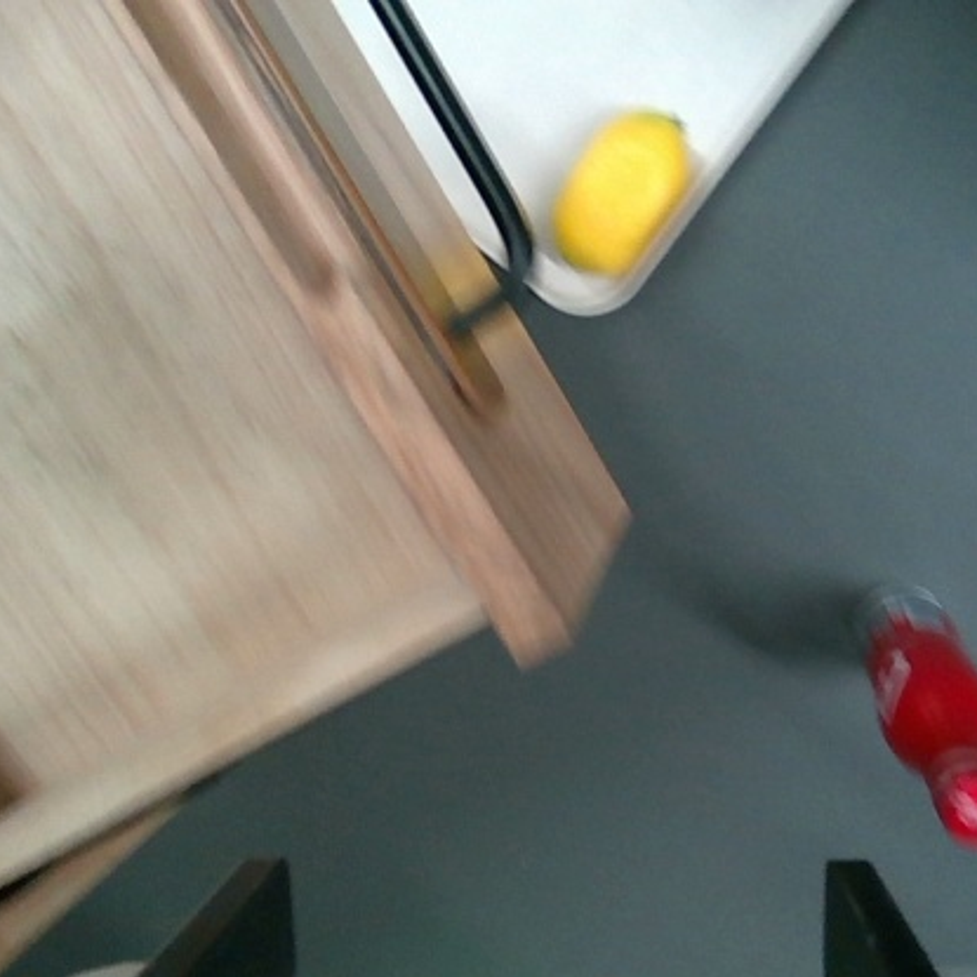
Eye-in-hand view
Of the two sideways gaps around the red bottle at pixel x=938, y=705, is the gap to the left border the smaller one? no
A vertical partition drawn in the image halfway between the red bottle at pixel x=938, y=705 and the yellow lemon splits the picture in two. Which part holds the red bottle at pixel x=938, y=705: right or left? right
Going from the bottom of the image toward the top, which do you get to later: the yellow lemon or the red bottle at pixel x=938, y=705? the yellow lemon
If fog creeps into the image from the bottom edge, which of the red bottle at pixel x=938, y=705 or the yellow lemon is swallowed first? the red bottle
